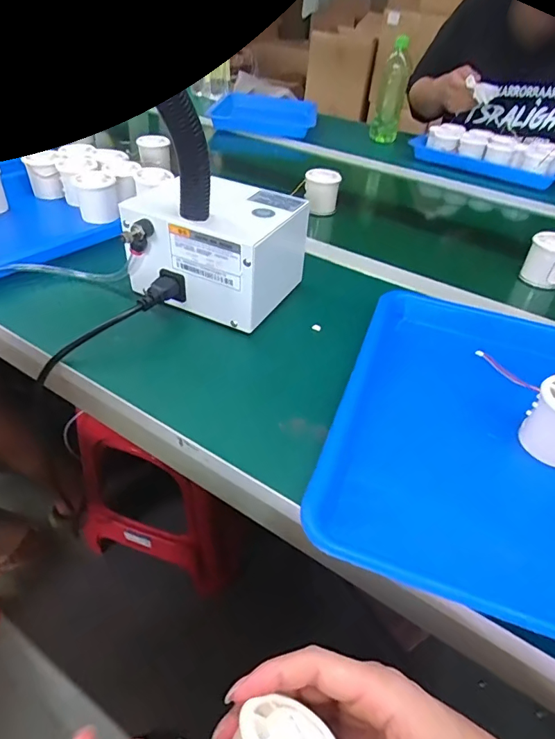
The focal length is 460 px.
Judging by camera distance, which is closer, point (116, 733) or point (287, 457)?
point (287, 457)

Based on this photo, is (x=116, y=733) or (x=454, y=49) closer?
(x=116, y=733)

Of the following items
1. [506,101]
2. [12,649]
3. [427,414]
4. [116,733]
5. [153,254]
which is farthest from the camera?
[506,101]

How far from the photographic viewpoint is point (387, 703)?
22.9cm

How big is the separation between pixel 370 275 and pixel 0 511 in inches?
36.49

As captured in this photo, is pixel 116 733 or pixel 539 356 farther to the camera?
pixel 116 733

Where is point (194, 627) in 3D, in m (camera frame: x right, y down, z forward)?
(-0.182, 0.566, 1.007)

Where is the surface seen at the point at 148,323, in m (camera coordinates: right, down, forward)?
(-0.136, -0.049, 0.485)

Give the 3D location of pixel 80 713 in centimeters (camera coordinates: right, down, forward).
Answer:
(-36.0, 62.7, 83.7)

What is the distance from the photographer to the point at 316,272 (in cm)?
59.8

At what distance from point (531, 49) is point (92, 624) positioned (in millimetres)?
1605

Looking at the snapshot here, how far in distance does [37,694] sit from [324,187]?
1034mm

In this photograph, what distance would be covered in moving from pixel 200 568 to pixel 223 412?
62.3cm

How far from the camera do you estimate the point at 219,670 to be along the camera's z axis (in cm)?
97.0

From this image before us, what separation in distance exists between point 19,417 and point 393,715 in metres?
0.857

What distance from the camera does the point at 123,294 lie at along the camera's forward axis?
0.530 m

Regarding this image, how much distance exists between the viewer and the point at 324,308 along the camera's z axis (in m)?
0.537

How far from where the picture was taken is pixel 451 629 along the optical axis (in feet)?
1.003

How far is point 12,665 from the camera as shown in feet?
2.926

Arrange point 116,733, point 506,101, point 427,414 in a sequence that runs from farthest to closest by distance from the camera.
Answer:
point 506,101 > point 116,733 > point 427,414

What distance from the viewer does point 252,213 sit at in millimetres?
465

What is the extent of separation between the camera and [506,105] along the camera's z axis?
116.9 centimetres

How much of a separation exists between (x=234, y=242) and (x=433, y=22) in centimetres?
212.8
